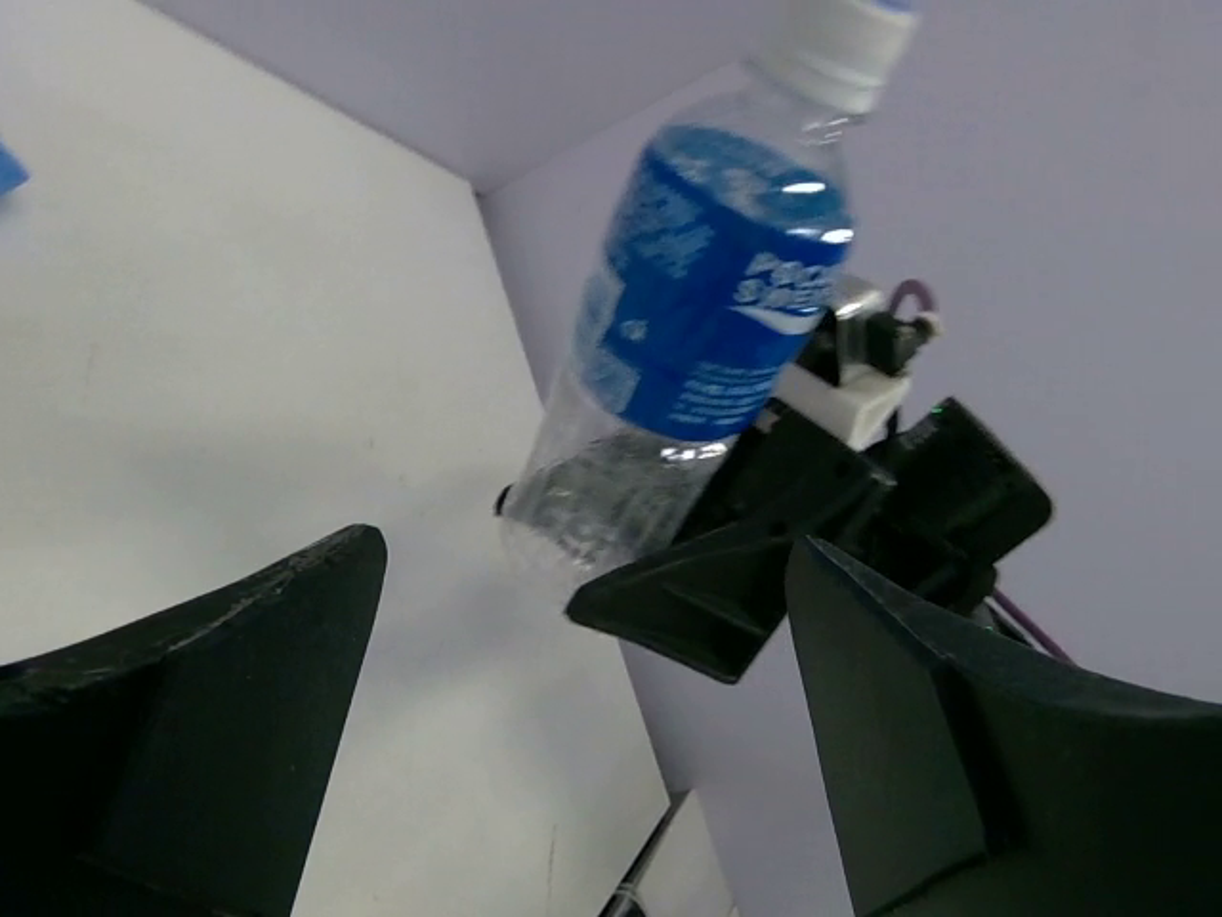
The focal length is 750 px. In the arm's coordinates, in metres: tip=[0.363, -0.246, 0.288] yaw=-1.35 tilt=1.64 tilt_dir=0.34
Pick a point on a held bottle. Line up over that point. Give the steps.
Held bottle: at (707, 325)
Going straight down, the gripper lands: left of the picture
Error right in the picture ≈ 0.005 m
Error up in the picture ≈ 0.065 m
Picture right, in the arm's axes = (cos(yaw), sin(yaw)) = (cos(-1.35), sin(-1.35)) = (0.219, -0.976)
Picture up, in the arm's axes = (-sin(yaw), cos(yaw)) = (0.976, 0.219)
Move = error right × picture right + error up × picture up = 0.005 × (0.219, -0.976) + 0.065 × (0.976, 0.219) = (0.065, 0.009) m
Goal = tip + move = (0.363, -0.246) + (0.065, 0.009) = (0.428, -0.237) m
Length of the move = √(0.065² + 0.009²) = 0.066 m
Lined up before moving (within 0.02 m)? 0.066 ≥ 0.02, so no
